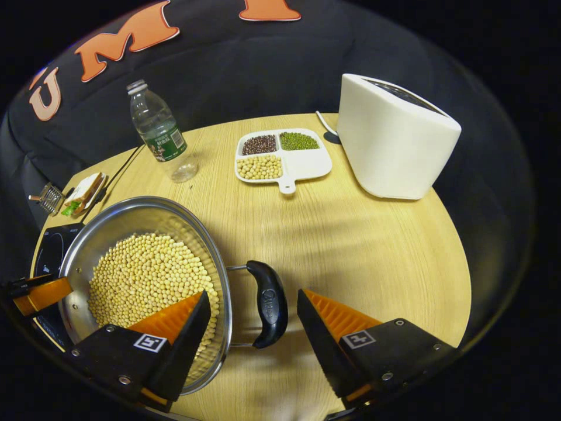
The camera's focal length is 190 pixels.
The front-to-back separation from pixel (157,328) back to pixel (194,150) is 312 mm.
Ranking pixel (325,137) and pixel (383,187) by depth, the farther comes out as pixel (325,137).
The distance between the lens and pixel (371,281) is 185 mm.
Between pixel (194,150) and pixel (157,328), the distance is 413 mm.
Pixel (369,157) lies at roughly 217 mm from the camera.
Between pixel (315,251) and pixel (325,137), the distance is 281 mm.
